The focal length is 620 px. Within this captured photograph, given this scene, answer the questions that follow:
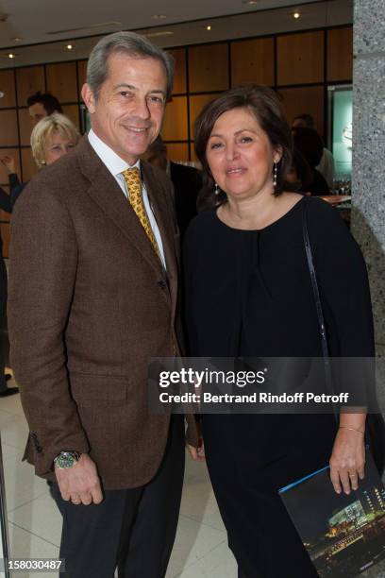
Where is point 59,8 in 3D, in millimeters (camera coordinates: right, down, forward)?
(-1589, -3352, 7422)

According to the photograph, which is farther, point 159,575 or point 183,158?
point 183,158

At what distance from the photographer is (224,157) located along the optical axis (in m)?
1.71

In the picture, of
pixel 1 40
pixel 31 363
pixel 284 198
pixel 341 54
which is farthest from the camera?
pixel 1 40

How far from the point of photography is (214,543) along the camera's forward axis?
8.84 ft

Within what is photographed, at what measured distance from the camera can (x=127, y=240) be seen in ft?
4.99

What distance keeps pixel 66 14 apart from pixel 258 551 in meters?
7.51

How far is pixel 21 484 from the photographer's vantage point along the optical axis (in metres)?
3.25

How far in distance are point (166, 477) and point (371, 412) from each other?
60 centimetres

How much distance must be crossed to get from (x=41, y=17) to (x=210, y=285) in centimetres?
735

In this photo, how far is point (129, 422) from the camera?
1.58 meters

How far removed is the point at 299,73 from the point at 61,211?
7.58 metres

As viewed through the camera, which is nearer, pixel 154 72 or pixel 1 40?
pixel 154 72

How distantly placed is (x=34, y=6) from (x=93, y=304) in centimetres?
680

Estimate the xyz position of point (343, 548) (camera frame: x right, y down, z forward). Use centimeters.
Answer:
(40, 68, 163)

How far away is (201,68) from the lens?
29.9 feet

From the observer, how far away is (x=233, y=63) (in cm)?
880

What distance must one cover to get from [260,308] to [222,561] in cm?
141

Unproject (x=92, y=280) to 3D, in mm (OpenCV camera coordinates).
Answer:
(-238, -21, 1468)

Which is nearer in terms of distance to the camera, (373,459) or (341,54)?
(373,459)

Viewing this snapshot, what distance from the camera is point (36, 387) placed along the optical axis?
1456 millimetres

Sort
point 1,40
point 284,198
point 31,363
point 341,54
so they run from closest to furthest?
point 31,363 → point 284,198 → point 341,54 → point 1,40

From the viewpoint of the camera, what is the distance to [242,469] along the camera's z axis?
1745 millimetres
